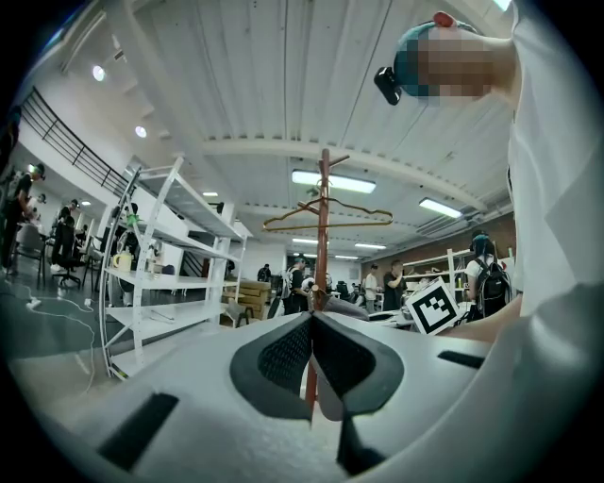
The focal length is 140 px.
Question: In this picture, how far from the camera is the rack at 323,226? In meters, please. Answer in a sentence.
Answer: The distance from the camera to the rack at 323,226 is 0.428 m.

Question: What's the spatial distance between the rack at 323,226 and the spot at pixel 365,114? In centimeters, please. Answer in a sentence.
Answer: The Euclidean distance from the rack at 323,226 to the spot at pixel 365,114 measures 165.7 cm.

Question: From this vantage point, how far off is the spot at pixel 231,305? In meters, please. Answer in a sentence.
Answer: From the lens, the spot at pixel 231,305 is about 1.903 m away.

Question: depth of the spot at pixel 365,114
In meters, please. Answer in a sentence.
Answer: The spot at pixel 365,114 appears at a camera distance of 1.181 m.

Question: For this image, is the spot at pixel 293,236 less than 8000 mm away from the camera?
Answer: Yes

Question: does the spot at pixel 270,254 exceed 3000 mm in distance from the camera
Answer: Yes

